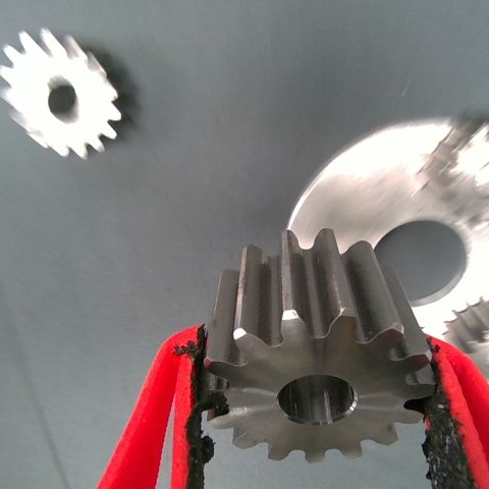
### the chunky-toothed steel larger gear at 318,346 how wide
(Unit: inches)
1.7in

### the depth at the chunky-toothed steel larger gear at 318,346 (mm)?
74mm

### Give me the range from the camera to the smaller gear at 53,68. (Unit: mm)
163mm

